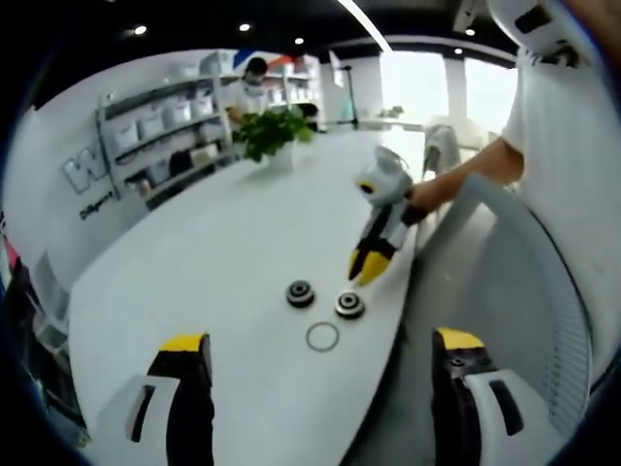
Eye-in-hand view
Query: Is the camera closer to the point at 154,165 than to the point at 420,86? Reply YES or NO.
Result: YES
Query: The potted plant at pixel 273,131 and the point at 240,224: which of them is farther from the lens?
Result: The potted plant at pixel 273,131
